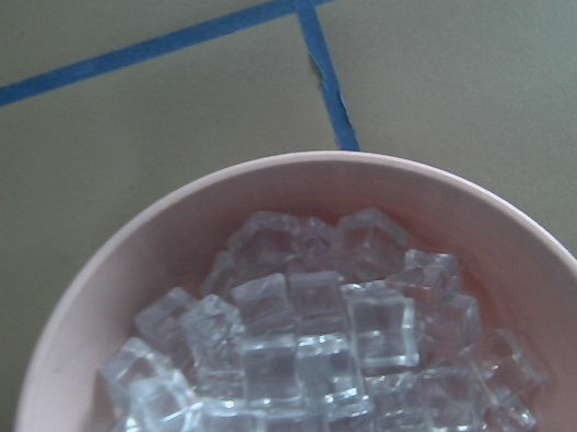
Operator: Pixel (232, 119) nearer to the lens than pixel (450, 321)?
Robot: No.
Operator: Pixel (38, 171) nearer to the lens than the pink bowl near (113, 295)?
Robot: No.
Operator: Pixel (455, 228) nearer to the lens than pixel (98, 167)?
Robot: Yes.
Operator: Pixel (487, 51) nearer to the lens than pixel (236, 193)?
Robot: No.
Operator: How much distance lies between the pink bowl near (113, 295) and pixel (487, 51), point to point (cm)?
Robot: Looks like 21.6 cm.
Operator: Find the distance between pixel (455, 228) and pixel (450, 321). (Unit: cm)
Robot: Looks like 4.3 cm.
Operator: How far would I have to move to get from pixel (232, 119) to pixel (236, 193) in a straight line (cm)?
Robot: 9.9 cm or so.
